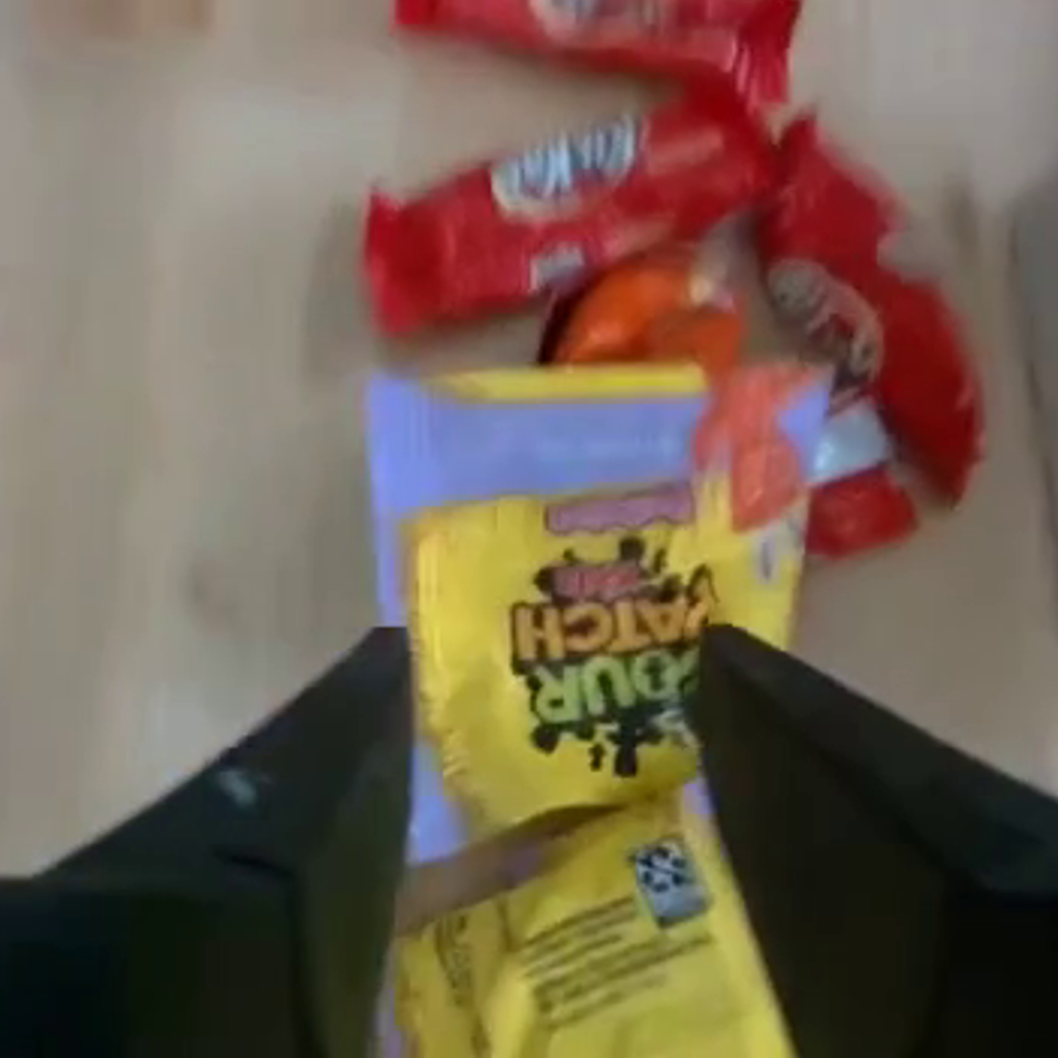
- Depth estimate for the red packet located at x=628, y=185, please.
[A] 4.0 inches
[B] 7.8 inches
- [B]
- How long is the red packet located at x=628, y=185, measured along its longest visible side?
[A] 5.2 inches
[B] 3.4 inches
- [B]
- What's the range from the camera to the yellow packet located at x=595, y=969?
[A] 13.1 inches
[B] 6.1 inches
[C] 28.3 inches
[D] 2.8 inches
- [B]
